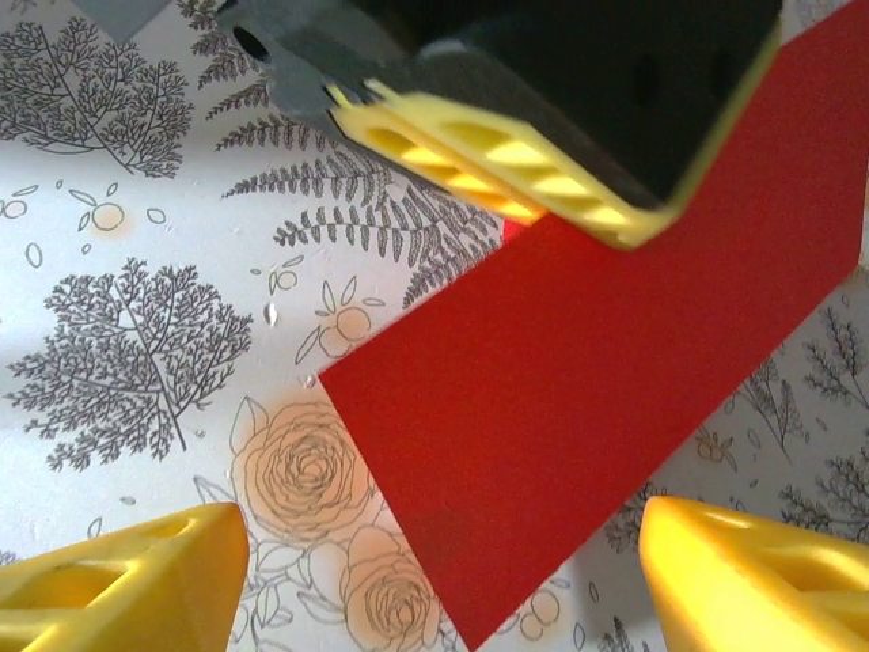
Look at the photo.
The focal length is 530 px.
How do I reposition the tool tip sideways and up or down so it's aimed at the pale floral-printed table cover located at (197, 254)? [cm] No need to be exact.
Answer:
7 centimetres left / 2 centimetres up.
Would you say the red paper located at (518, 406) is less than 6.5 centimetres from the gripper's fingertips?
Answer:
Yes.
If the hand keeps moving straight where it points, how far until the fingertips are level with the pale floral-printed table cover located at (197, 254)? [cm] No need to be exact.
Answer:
Approx. 9 centimetres.
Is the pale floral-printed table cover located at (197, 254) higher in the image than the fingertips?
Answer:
Yes.
